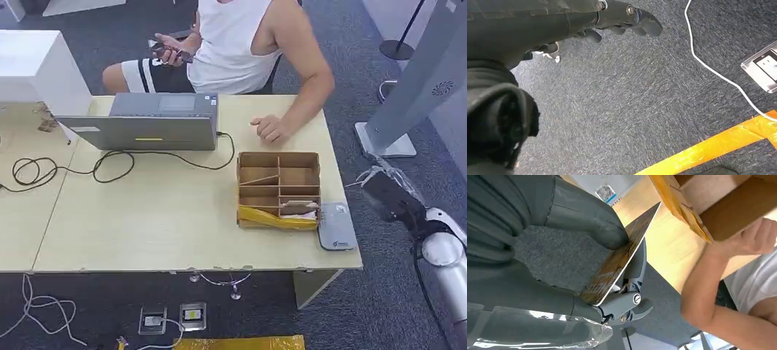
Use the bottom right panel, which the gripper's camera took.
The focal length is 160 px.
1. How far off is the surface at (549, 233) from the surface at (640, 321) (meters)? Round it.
Around 1.66 meters
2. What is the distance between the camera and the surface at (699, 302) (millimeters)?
Around 435 millimeters
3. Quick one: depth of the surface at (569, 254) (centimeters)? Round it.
Around 117 centimeters
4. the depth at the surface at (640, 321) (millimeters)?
Around 2143 millimeters
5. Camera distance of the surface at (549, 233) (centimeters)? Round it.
Around 103 centimeters
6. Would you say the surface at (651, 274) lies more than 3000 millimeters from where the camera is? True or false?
False
